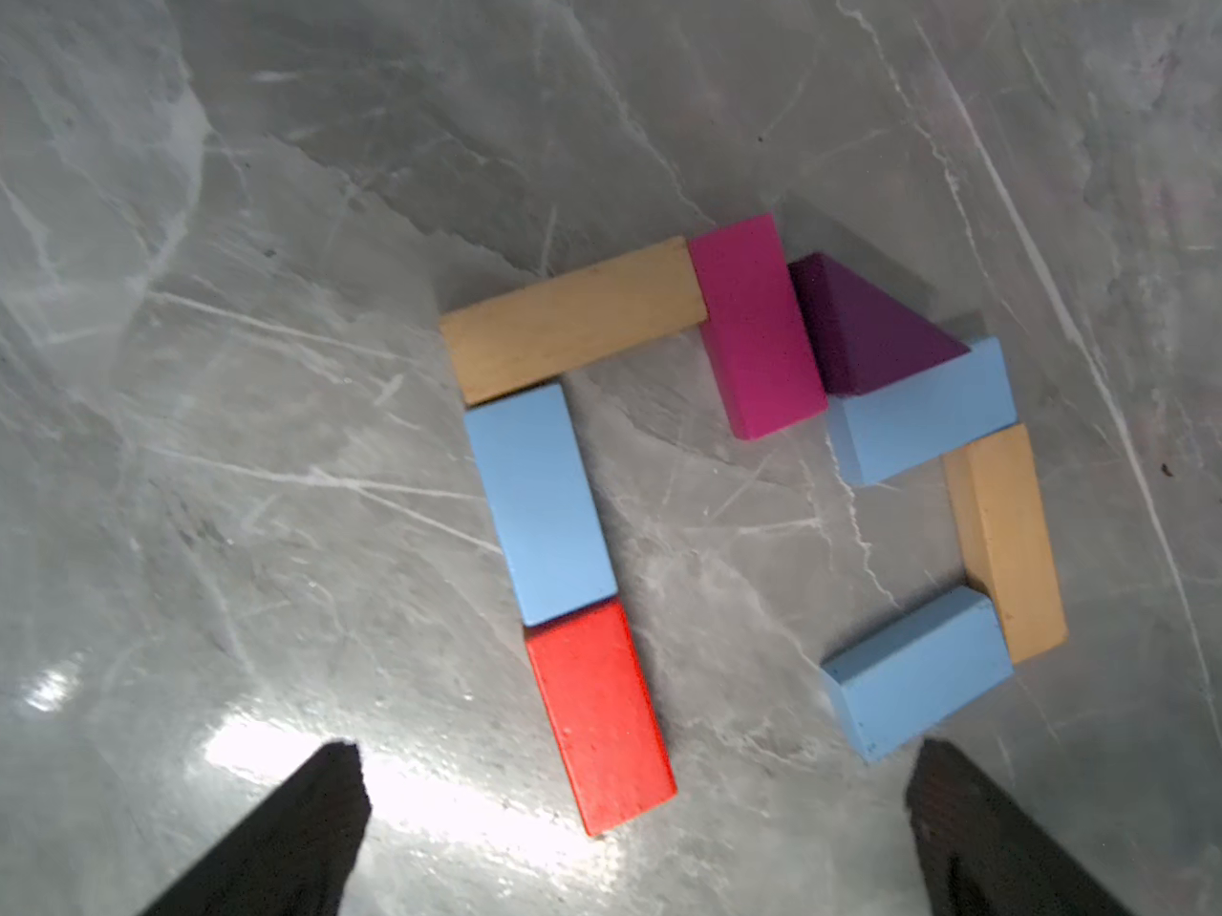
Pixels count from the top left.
Prompt: Ignoring left and right, is the red block at <598, 712> up or down from the wooden block at <578, 319> in the picture?
Response: Down.

Prompt: Picture-wise, is the loose light blue block at <920, 671> up or down from the wooden block at <578, 319>?
Response: Down.

Prompt: Can you tell me if the purple wedge is right or left of the wooden block at <578, 319> in this shot?
Response: Right.

